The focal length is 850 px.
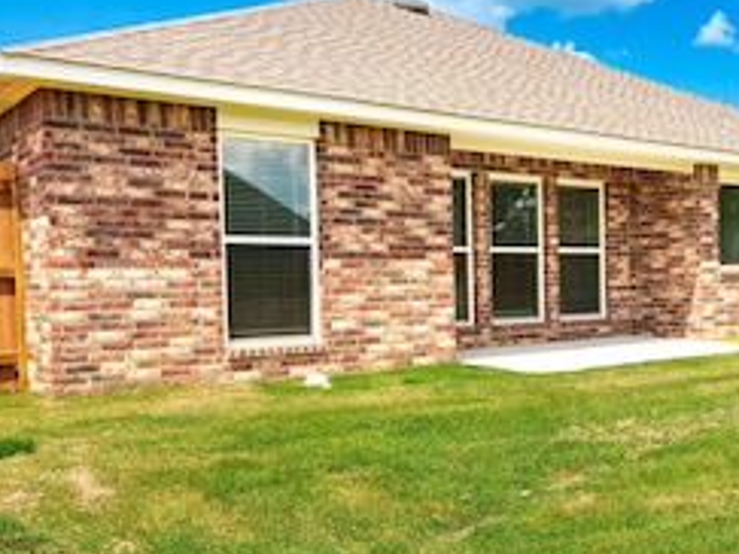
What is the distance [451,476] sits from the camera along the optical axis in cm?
540

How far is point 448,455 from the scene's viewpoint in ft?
19.3

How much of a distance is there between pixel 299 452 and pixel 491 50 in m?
9.70

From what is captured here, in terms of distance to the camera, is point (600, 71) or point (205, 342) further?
point (600, 71)

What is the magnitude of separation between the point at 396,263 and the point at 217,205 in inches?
82.1

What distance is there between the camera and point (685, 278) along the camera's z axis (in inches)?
501

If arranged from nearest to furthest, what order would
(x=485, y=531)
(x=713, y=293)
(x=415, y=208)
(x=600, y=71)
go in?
(x=485, y=531)
(x=415, y=208)
(x=713, y=293)
(x=600, y=71)

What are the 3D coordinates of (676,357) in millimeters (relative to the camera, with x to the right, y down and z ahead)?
(3887, 1015, 10190)

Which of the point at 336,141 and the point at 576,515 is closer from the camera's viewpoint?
the point at 576,515

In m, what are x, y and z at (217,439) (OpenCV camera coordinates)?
(-1.04, 1.19, 6.43)

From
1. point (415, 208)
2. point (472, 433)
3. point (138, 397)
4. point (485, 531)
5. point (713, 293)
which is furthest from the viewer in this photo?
point (713, 293)

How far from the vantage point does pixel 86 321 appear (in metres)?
8.38

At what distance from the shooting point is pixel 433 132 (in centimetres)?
1005

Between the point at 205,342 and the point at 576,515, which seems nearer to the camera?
the point at 576,515

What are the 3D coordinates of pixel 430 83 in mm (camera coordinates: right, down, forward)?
(831, -2382, 10739)

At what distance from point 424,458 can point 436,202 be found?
15.8 ft

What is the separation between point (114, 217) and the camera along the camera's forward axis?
845cm

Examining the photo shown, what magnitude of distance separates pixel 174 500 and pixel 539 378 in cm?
470

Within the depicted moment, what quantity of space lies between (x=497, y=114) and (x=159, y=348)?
15.5ft

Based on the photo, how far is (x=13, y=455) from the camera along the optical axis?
624 centimetres

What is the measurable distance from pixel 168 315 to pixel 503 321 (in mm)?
4969

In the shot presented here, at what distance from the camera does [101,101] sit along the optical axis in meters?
8.43

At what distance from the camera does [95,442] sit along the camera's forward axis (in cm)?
647
